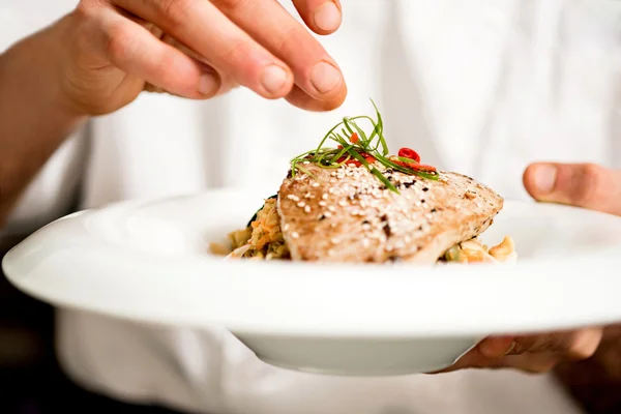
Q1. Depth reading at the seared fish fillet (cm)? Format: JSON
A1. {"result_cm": 43.7}

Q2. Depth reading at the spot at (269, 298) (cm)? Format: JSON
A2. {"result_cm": 34.5}

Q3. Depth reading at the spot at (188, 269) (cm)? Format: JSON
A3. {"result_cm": 35.6}

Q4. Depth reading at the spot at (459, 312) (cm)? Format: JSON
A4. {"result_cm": 34.0}

